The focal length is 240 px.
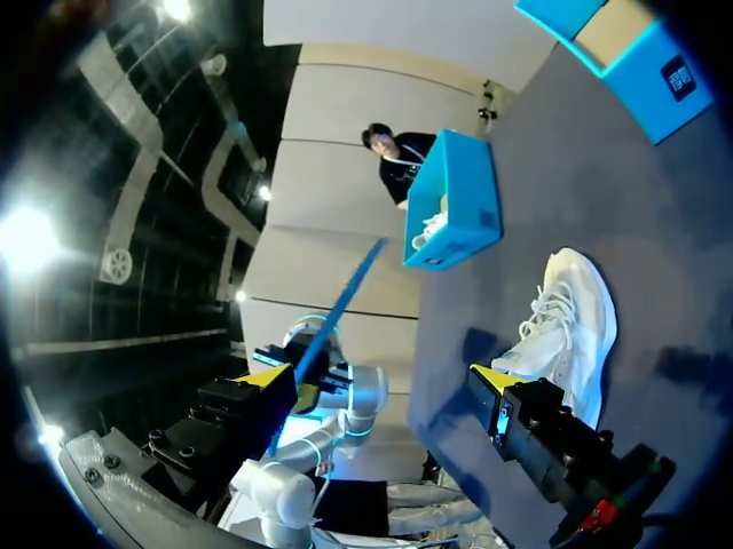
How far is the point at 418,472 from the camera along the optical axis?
1.956 meters

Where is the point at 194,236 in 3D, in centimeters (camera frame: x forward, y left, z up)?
(366.9, 373.6, 89.8)

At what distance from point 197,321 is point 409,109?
5.549 m

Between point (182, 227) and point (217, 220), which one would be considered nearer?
point (182, 227)

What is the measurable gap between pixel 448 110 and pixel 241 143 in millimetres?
4380

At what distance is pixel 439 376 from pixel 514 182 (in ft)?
2.034

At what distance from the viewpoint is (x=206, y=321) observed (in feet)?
14.713

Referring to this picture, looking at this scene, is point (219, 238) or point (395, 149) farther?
point (219, 238)

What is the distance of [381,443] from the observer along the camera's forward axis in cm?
191.4

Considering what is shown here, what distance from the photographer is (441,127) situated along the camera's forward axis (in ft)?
6.083

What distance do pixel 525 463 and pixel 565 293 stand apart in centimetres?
26.2

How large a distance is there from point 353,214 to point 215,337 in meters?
5.150

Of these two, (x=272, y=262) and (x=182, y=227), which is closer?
(x=272, y=262)

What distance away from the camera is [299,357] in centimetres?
30.0

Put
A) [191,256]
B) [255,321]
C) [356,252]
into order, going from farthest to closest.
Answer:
1. [191,256]
2. [356,252]
3. [255,321]

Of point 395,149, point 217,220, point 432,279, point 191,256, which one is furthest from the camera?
point 217,220

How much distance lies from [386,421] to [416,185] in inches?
78.04

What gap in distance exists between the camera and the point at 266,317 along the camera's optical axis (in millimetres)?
1670

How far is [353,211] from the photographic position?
2.008 m

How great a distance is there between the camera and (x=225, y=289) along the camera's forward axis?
4992mm

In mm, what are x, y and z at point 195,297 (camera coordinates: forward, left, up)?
(4044, 4015, -358)

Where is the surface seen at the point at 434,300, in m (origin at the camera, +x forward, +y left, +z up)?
(0.885, -0.196, -0.071)

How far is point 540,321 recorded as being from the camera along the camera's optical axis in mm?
258
